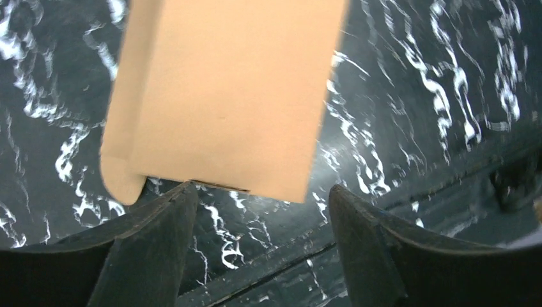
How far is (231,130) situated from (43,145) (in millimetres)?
224

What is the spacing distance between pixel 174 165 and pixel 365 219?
0.708 feet

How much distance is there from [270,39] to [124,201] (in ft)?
0.812

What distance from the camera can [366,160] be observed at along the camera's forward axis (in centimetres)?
37.2

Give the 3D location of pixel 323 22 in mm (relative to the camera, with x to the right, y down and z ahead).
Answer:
(60, -139, 287)

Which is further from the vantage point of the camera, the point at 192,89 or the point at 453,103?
the point at 453,103

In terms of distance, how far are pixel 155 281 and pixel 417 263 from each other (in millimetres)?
78

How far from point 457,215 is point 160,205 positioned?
0.440m

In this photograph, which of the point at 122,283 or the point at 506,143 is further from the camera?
the point at 506,143

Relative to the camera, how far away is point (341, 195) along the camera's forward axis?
12.3 centimetres

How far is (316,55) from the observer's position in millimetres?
288

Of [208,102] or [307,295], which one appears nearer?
[208,102]

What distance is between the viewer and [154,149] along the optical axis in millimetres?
266

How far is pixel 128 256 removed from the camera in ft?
0.239

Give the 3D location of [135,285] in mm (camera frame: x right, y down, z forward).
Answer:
(-37, 37, 77)

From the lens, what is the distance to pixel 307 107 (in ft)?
0.952

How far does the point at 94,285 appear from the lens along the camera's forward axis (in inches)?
2.32

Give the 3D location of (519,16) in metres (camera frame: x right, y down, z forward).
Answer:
(0.363, -0.199, 0.392)

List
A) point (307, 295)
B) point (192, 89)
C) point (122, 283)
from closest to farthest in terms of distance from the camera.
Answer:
point (122, 283) < point (192, 89) < point (307, 295)

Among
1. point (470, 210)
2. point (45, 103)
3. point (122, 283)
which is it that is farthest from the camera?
point (470, 210)

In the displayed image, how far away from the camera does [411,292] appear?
2.45 inches

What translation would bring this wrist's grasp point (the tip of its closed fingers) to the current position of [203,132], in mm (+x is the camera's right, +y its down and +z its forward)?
(-59, -41, 123)

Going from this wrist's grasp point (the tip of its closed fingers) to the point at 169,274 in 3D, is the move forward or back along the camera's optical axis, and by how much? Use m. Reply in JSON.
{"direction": "back", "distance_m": 0.045}

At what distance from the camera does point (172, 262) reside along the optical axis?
0.107 m

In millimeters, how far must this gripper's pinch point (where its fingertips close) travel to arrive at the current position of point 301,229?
235

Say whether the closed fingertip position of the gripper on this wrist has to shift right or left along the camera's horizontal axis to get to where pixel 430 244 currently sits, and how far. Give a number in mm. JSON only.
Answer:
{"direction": "right", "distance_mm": 44}

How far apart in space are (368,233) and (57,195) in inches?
14.21
